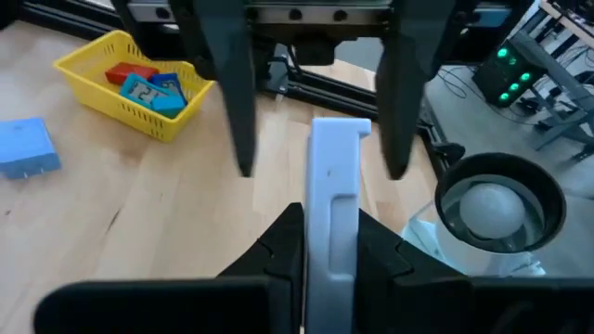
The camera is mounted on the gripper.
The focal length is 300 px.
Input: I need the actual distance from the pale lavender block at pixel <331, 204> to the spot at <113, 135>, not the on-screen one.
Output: 0.379 m
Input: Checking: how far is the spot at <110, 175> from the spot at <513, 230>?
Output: 0.430 m
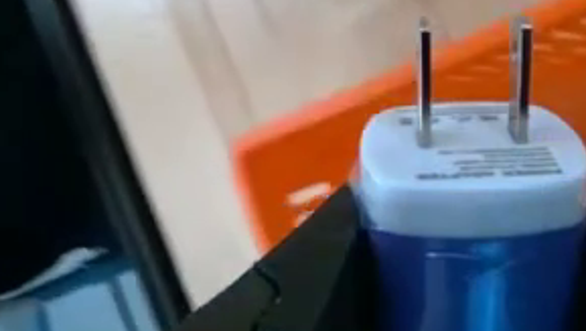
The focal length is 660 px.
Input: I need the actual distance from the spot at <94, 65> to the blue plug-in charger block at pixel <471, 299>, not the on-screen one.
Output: 0.291 m
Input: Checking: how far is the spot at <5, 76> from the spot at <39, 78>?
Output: 0.021 m
